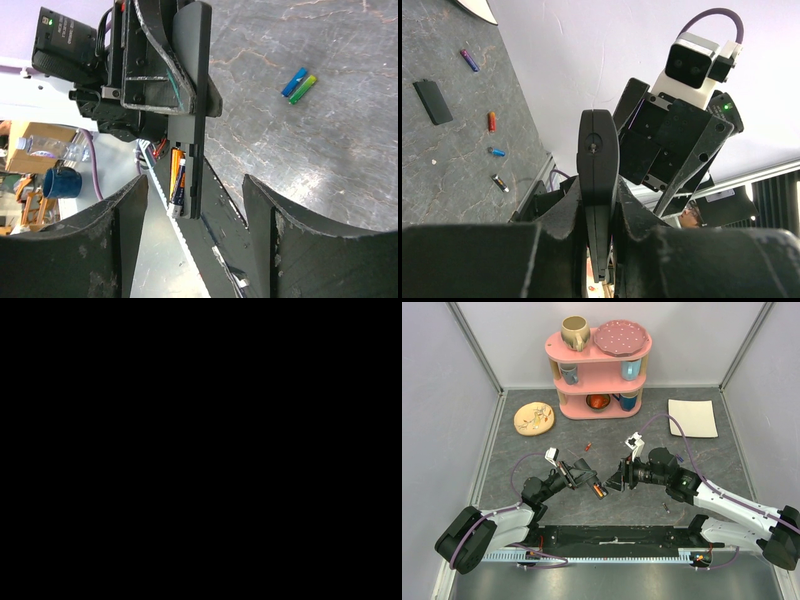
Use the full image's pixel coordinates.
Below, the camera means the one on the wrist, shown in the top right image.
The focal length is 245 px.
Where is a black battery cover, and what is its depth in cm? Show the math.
Position in the image: (433, 102)
Opposite edges: (423, 81), (444, 123)
Apparent size = sqrt((444 - 423)^2 + (123 - 81)^2) = 47 px
Physical size: about 5.8 cm
Depth = focal length * physical size / apparent size = 245 * 5.8 / 47 = 30.2 cm
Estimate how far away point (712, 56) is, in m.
0.221
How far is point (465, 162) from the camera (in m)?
0.356
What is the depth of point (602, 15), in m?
0.713
